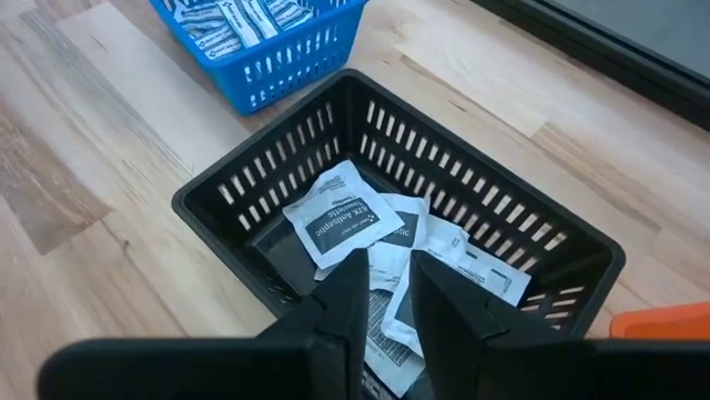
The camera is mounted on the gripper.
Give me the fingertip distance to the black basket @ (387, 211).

approximately 8.8 cm

